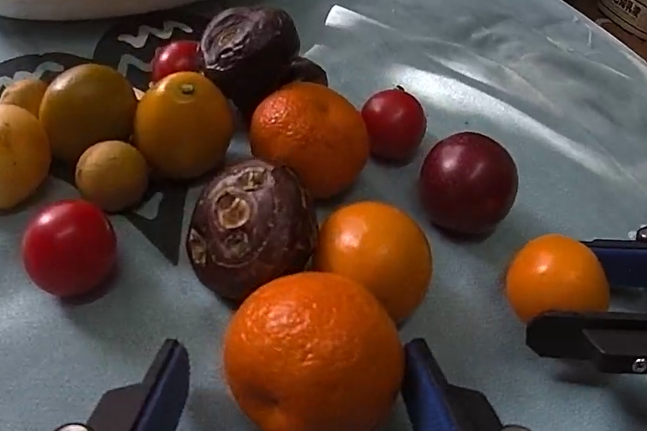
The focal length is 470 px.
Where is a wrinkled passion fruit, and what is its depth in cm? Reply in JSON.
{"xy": [253, 228], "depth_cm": 12.8}
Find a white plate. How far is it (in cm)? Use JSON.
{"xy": [112, 1], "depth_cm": 20.8}
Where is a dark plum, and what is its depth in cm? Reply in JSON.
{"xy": [466, 182], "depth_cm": 15.8}
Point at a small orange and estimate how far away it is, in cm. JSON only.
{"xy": [557, 278], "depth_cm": 13.1}
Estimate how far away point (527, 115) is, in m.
0.234
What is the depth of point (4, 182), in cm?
13.8
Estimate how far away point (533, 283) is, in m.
0.136
